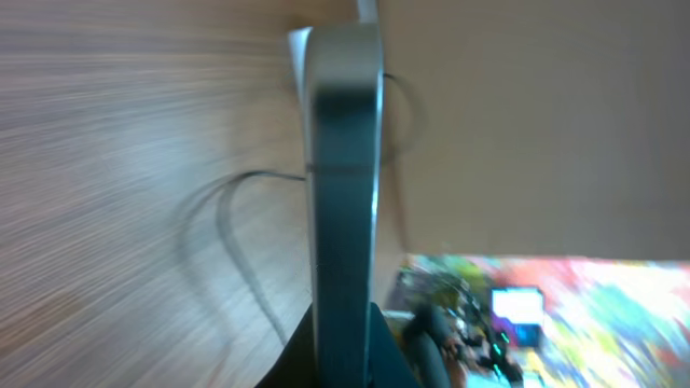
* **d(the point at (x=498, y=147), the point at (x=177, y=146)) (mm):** 687
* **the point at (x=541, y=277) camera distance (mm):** 2213
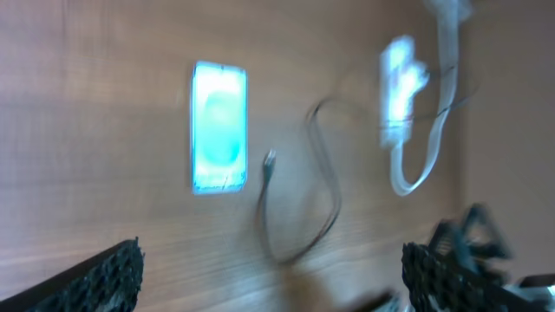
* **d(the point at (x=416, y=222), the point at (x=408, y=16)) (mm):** 468
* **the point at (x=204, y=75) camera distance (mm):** 331
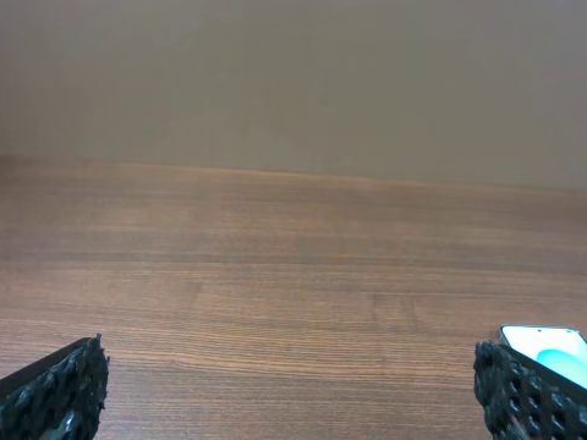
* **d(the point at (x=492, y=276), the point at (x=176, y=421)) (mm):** 338
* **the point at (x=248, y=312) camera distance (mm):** 355
